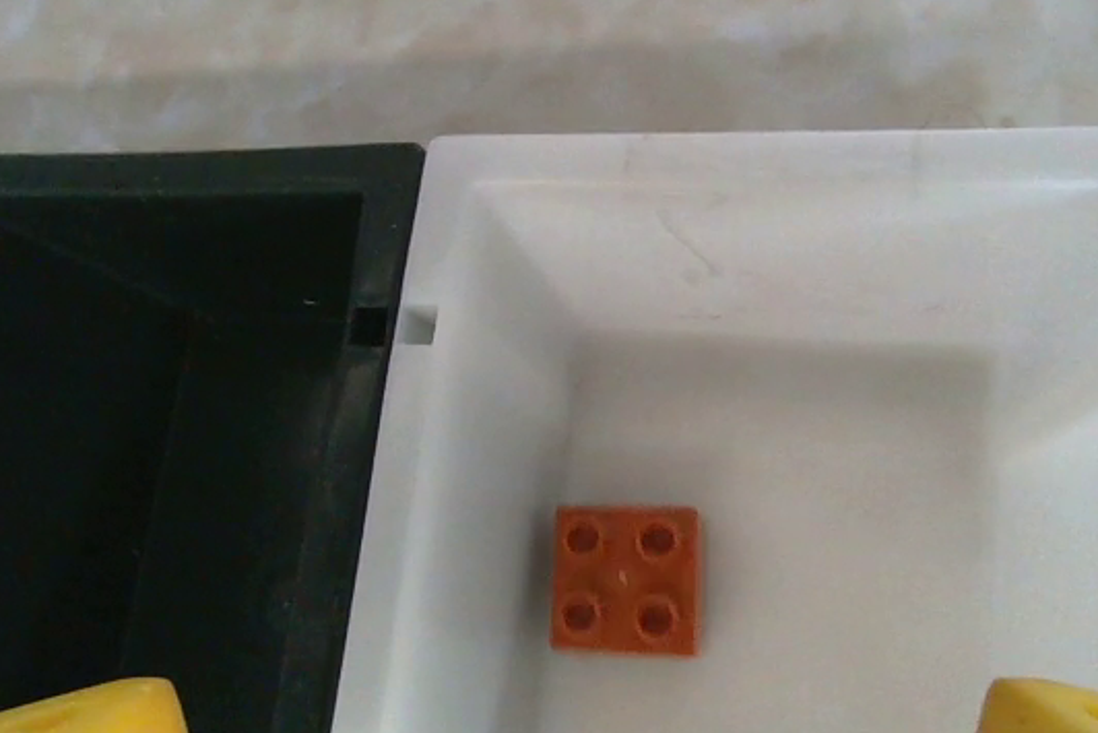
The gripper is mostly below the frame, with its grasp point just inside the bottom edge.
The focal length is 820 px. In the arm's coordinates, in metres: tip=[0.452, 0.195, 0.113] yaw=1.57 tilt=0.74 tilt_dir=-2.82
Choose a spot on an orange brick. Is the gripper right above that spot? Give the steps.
Orange brick: at (626, 597)
Spot straight below the gripper: (699, 671)
Error right in the picture ≈ -0.012 m
Error up in the picture ≈ 0.016 m
Picture right, in the arm's axes = (cos(yaw), sin(yaw)) = (cos(1.57), sin(1.57)) = (0.001, 1.000)
Picture up, in the arm's axes = (-sin(yaw), cos(yaw)) = (-1.000, 0.001)
Move = error right × picture right + error up × picture up = -0.012 × (0.001, 1.000) + 0.016 × (-1.000, 0.001) = (-0.016, -0.012) m
New position = tip + move = (0.452, 0.195) + (-0.016, -0.012) = (0.436, 0.183) m
Length of the move = √((-0.016)² + (-0.012)²) = 0.02000 m
Lined up (within 0.02 m)? 0.02000 ≥ 0.02, so no
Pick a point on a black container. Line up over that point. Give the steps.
Black container: at (153, 333)
Spot straight below the gripper: (699, 671)
Error right in the picture ≈ -0.146 m
Error up in the picture ≈ 0.089 m
Picture right, in the arm's axes = (cos(yaw), sin(yaw)) = (cos(1.57), sin(1.57)) = (0.001, 1.000)
Picture up, in the arm's axes = (-sin(yaw), cos(yaw)) = (-1.000, 0.001)
Move = error right × picture right + error up × picture up = -0.146 × (0.001, 1.000) + 0.089 × (-1.000, 0.001) = (-0.089, -0.146) m
New position = tip + move = (0.452, 0.195) + (-0.089, -0.146) = (0.363, 0.049) m
Length of the move = √((-0.089)² + (-0.146)²) = 0.171 m
Already lined up (within 0.02 m)? 0.171 ≥ 0.02, so no
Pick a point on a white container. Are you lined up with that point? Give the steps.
White container: at (915, 356)
Spot straight below the gripper: (699, 671)
Error right in the picture ≈ 0.053 m
Error up in the picture ≈ 0.070 m
Picture right, in the arm's axes = (cos(yaw), sin(yaw)) = (cos(1.57), sin(1.57)) = (0.001, 1.000)
Picture up, in the arm's axes = (-sin(yaw), cos(yaw)) = (-1.000, 0.001)
Move = error right × picture right + error up × picture up = 0.053 × (0.001, 1.000) + 0.070 × (-1.000, 0.001) = (-0.070, 0.053) m
New position = tip + move = (0.452, 0.195) + (-0.070, 0.053) = (0.382, 0.248) m
Length of the move = √((-0.070)² + 0.053²) = 0.088 m
Lined up (within 0.02 m)? 0.088 ≥ 0.02, so no
